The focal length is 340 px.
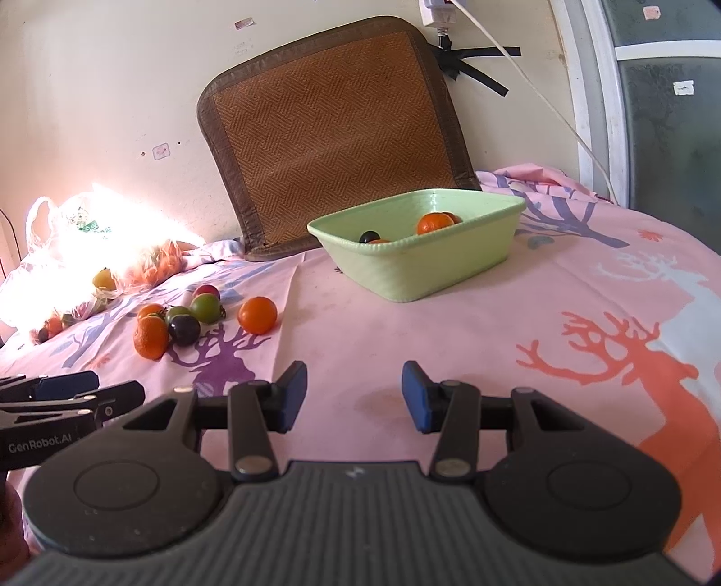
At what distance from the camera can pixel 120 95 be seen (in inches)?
16.66

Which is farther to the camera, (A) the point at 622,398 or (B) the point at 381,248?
(B) the point at 381,248

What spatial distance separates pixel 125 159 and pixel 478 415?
2.163 feet

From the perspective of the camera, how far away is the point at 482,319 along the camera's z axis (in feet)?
0.70

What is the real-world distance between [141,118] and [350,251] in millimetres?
506

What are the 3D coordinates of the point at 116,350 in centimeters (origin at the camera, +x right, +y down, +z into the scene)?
(-24.6, 6.3, 28.4)

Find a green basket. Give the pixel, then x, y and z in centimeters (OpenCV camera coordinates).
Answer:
[419, 271], at (4.8, -1.4, 23.8)

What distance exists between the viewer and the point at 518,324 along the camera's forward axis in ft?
0.65

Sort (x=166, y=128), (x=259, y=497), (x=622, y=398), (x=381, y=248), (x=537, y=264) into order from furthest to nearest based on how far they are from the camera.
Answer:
(x=166, y=128), (x=537, y=264), (x=381, y=248), (x=622, y=398), (x=259, y=497)

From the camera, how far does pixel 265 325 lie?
0.25m

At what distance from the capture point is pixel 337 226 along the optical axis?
1.200ft

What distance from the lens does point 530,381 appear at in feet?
0.51

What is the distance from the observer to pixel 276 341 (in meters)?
0.24

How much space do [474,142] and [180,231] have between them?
0.54m

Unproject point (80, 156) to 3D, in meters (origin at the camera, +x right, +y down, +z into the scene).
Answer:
(-0.538, -0.263, 0.461)

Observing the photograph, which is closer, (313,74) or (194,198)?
(313,74)

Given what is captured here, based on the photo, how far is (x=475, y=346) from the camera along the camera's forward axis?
192mm

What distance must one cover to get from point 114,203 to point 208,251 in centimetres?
23.5
